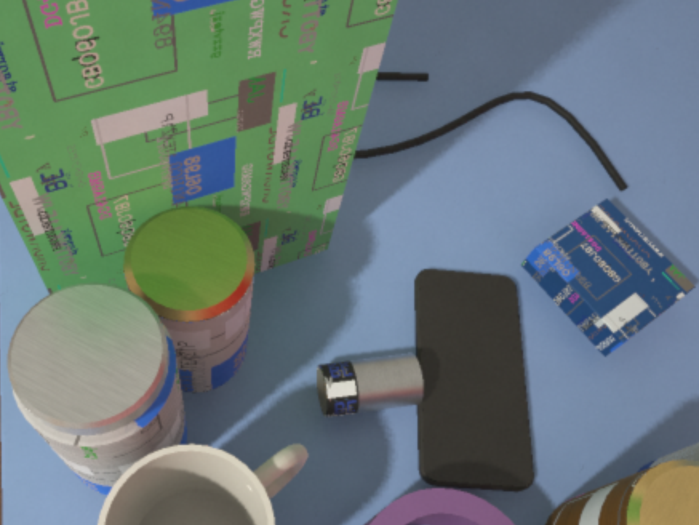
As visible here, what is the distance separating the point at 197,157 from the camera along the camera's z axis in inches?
13.75

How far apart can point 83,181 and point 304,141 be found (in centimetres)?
11.6

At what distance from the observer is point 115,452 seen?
0.313 m

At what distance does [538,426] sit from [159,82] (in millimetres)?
326

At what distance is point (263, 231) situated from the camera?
44.5 cm

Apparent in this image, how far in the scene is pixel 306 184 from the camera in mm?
419

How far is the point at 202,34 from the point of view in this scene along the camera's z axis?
28.2 centimetres

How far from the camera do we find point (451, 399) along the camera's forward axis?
46.6cm

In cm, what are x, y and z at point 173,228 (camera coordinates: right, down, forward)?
(-9.0, -1.8, 36.3)

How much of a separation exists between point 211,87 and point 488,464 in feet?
0.935

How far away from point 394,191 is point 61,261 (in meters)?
0.259

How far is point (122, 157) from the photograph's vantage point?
1.060ft

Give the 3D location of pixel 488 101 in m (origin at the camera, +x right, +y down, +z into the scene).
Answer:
(0.111, -0.129, 0.594)

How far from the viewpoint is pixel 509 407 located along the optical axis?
18.49 inches

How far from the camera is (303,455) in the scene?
0.361 metres

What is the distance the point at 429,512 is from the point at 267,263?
0.639 feet

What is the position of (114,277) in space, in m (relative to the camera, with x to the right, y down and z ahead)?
(-0.138, 0.009, 0.412)
